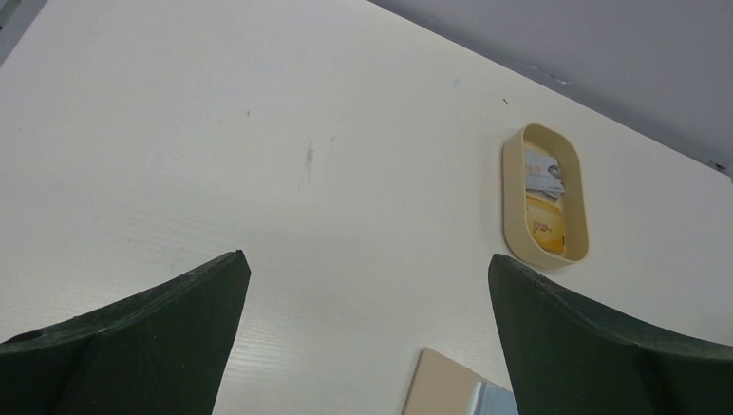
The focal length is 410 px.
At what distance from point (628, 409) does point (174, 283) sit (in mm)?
106

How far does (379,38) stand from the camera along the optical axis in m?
0.55

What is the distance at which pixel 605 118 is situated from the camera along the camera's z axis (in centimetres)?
69.4

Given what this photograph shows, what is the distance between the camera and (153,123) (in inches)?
15.12

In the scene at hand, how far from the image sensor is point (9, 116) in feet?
1.12

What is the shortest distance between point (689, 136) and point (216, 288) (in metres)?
0.94

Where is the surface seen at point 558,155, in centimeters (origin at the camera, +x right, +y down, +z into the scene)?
(26.9, -7.3, 56.6)

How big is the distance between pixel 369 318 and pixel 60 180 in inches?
11.17

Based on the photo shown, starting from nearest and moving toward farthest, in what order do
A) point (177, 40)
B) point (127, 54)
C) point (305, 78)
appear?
point (127, 54), point (177, 40), point (305, 78)

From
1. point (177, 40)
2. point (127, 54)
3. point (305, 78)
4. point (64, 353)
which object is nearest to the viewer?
point (64, 353)

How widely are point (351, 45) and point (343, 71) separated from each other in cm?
4.7

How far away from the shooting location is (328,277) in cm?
39.1

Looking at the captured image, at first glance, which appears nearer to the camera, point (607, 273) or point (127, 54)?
point (127, 54)

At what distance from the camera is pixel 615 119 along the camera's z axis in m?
0.74

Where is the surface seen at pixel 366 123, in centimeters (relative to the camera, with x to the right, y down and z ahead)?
(0.1, -9.7, 48.2)

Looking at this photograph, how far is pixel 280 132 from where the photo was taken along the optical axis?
43.2 cm

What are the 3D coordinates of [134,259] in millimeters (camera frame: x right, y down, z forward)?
(-185, 42, 334)

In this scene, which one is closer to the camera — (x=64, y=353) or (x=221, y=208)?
(x=64, y=353)

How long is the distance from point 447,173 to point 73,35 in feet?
1.32

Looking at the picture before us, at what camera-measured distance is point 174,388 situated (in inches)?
3.94

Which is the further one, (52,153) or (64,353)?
(52,153)

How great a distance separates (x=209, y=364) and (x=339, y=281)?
0.28 metres

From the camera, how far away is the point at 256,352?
341mm
